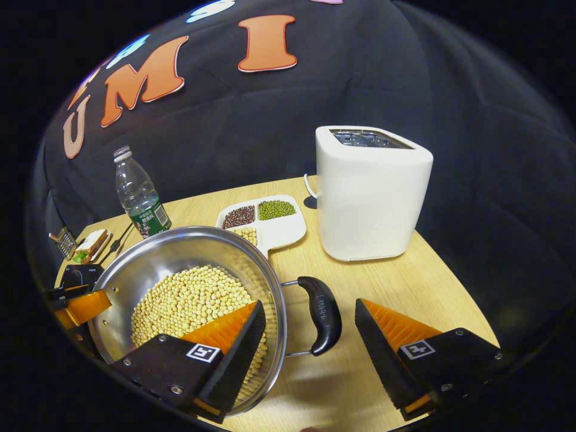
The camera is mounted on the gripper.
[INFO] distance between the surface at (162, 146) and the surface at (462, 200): 94.2 cm.
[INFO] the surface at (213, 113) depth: 42.7 cm.
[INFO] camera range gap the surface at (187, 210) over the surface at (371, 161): 27.4 cm.
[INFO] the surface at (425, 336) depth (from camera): 6.3 cm.
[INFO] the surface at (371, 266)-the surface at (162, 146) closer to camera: The surface at (371, 266).
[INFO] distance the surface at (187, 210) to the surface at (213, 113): 29.9 cm.
